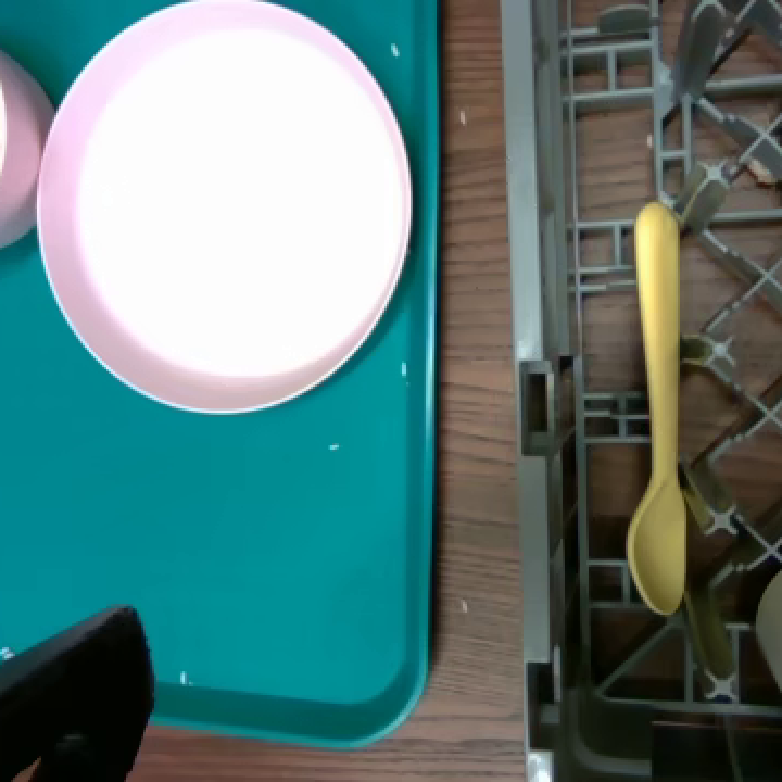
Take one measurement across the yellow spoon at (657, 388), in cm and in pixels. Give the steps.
Real span: about 15.2 cm
Edges: (657, 203), (657, 611)
Span in the image = 611 - 203 = 408 px
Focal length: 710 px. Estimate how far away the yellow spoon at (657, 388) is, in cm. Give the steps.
Distance = focal length * real span / span in the image = 710 * 15.2 / 408 = 26.5 cm
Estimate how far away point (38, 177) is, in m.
0.33
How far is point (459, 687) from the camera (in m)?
0.33
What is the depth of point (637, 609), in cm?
30.3
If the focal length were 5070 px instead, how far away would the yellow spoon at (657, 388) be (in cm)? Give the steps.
Distance = focal length * real span / span in the image = 5070 * 15.2 / 408 = 188.9 cm
